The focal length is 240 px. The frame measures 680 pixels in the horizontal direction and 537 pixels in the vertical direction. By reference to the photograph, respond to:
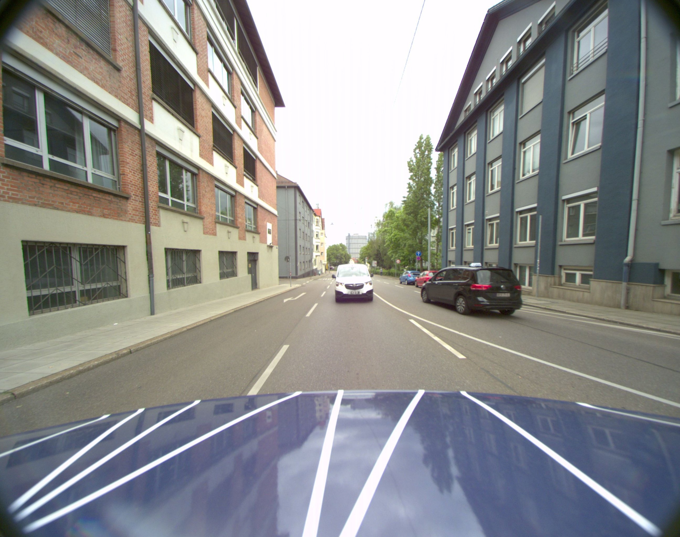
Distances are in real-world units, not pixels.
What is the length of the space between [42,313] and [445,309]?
38.2 feet

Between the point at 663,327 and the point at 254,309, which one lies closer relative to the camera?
the point at 663,327

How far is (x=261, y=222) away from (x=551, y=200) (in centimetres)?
1851

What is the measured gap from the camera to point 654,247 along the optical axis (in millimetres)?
7996

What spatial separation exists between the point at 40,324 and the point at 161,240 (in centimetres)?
414

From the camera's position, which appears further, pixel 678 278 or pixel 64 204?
pixel 678 278

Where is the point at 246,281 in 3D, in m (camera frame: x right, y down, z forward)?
(-6.42, 0.71, 16.19)

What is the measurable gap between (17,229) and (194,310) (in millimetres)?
5559

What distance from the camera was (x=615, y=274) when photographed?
9021 millimetres

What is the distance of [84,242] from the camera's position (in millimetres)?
6003

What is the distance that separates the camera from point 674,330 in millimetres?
6337

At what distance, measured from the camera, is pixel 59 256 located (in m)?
5.58

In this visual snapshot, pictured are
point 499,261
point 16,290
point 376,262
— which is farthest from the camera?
point 376,262

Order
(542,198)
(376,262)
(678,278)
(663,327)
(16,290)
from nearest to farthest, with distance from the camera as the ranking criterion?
(16,290) < (663,327) < (678,278) < (542,198) < (376,262)

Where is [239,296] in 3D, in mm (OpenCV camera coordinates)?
(-6401, 1566, 15044)

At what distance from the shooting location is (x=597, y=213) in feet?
31.6

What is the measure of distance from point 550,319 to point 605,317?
5.99 ft

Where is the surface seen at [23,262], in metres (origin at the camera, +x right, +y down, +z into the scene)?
(-6.76, -0.18, 5.08)

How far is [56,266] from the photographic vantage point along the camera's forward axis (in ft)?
18.2

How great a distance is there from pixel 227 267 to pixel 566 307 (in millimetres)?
16616

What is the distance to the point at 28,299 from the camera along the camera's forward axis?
200 inches

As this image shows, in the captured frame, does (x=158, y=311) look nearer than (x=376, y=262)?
Yes

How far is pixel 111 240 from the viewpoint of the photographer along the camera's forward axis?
6711mm
